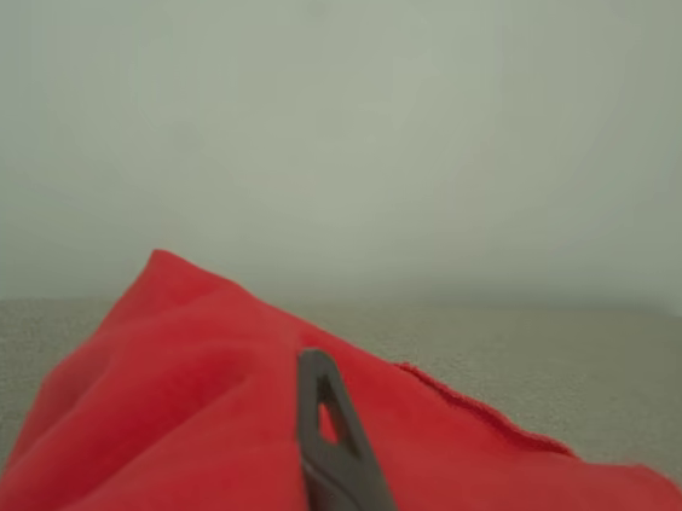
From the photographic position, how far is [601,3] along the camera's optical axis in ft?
1.393

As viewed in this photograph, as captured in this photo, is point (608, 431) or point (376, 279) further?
point (376, 279)

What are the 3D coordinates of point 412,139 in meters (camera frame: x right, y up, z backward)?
(0.053, 0.084, -0.451)

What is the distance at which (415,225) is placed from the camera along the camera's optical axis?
50.3cm

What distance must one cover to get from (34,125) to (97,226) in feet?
0.258

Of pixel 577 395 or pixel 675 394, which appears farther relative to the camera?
pixel 675 394

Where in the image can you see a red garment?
[169,498]

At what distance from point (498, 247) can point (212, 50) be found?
0.309m

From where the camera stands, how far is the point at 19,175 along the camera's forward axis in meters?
0.365

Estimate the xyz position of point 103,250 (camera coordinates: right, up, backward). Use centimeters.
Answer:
(-17.1, 0.4, -41.6)

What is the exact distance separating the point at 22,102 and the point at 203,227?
14.2 centimetres

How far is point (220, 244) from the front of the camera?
0.448 m

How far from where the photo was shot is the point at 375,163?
1.478 feet

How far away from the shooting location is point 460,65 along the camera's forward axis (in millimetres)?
424

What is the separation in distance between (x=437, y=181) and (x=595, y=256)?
223 mm

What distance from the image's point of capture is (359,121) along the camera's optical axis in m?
0.425

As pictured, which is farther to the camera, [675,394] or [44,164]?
[675,394]

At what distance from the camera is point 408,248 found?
0.516 m
